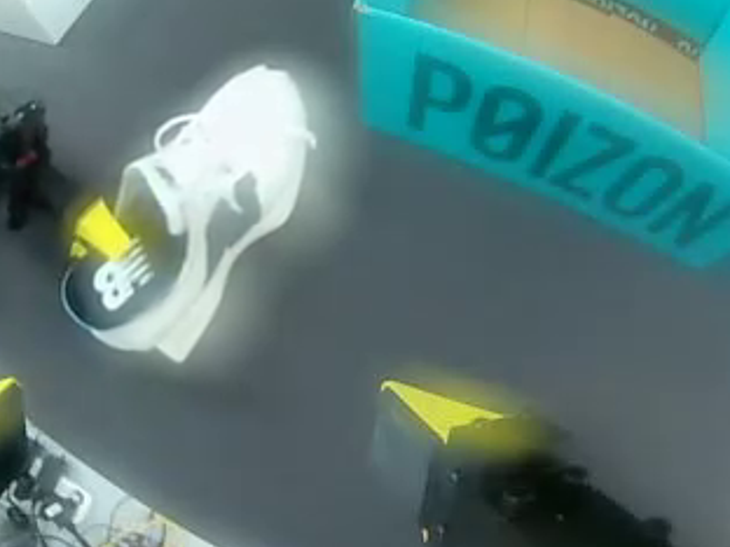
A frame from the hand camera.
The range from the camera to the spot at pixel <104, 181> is 45 cm.
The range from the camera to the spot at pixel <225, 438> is 39 cm.
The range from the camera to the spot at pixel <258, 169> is 39 cm.
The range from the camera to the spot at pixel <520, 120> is 37 cm.
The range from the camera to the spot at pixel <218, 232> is 36 cm.
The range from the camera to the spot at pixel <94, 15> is 50 cm.
